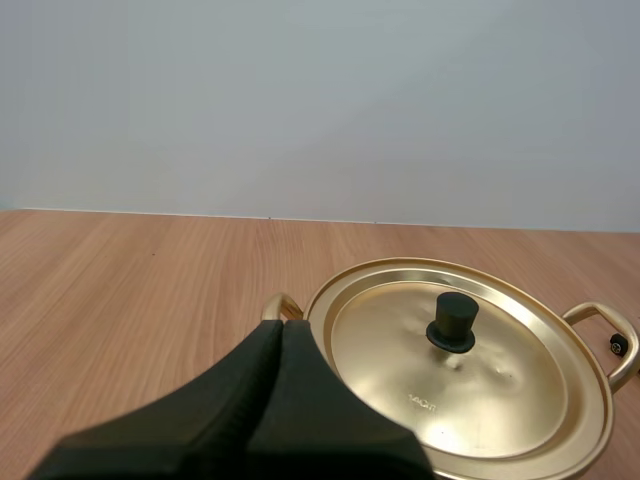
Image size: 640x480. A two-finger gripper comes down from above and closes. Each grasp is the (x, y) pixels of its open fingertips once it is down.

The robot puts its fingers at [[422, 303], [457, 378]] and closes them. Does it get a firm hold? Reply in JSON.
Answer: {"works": true}

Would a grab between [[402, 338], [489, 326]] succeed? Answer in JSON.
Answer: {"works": true}

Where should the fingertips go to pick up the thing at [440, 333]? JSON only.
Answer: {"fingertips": [[399, 336], [503, 344]]}

